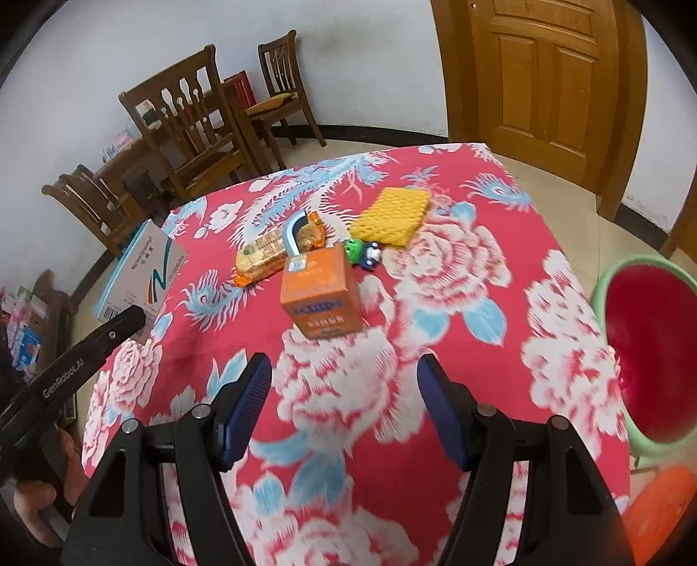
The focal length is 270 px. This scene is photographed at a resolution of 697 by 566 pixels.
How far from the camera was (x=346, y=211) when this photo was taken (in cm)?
29.2

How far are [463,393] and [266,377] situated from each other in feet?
0.265

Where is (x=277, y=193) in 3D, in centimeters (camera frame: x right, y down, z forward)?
(-9.8, -13.7, 35.8)

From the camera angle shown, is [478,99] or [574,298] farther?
[478,99]

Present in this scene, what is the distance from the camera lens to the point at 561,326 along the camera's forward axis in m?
0.156

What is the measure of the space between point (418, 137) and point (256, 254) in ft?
4.828

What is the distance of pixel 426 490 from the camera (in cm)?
12.2

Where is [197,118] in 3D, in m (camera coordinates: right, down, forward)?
(-0.600, -0.688, 0.794)

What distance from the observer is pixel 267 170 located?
136.6cm

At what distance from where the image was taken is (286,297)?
0.554 feet

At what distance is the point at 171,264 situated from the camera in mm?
190

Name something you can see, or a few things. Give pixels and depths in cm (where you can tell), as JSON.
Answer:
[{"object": "green-rimmed red bin", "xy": [644, 353]}, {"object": "orange carton", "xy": [322, 296], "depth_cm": 16.4}, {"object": "snack packet", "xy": [279, 252], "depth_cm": 24.7}, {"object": "red floral cloth", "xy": [458, 278], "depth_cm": 20.6}, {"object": "blue-handled toy", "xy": [295, 232], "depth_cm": 23.7}]

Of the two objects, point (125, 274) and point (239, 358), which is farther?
point (239, 358)

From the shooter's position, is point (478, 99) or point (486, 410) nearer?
point (486, 410)

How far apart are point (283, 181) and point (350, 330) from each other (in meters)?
0.283

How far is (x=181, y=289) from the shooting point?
0.285m

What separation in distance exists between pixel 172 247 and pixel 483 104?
5.209ft

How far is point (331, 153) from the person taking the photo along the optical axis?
163.7 centimetres
